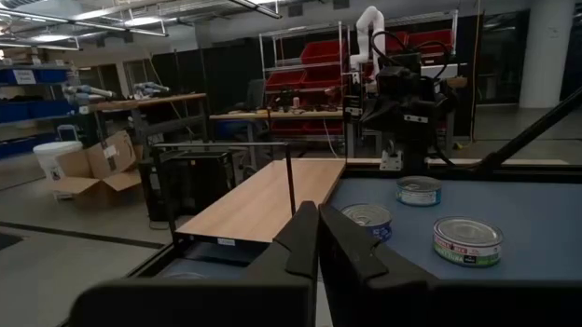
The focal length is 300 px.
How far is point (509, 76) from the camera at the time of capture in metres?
4.21

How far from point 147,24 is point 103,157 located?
9.174 feet

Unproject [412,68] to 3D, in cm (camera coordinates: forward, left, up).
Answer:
(58.9, -23.8, 18.6)

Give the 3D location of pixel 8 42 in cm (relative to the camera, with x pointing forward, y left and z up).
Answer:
(464.1, 430.8, 185.1)

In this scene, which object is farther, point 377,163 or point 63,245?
point 63,245

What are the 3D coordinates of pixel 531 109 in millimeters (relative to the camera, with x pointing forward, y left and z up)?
(4387, -3537, 797)

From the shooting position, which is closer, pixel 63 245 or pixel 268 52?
pixel 63 245

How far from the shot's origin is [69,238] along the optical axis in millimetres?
2358

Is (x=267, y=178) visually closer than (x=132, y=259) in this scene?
Yes

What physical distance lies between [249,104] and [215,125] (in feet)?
1.65

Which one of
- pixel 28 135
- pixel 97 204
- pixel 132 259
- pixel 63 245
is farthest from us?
pixel 28 135

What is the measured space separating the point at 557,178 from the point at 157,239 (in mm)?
2266

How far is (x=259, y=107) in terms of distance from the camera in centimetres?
357.7

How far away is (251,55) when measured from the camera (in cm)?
421.2

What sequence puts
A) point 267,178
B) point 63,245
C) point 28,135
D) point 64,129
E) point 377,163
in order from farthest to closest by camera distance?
1. point 28,135
2. point 64,129
3. point 63,245
4. point 377,163
5. point 267,178

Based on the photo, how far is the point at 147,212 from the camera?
8.690 ft

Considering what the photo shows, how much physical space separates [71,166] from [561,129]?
218.07 inches

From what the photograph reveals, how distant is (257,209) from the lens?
20.08 inches

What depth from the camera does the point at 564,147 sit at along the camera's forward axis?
122.10 inches

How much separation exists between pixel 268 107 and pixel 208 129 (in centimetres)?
111.4

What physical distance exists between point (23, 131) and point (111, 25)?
2106mm

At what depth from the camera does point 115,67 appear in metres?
4.91

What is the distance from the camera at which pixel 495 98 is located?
432.7 cm
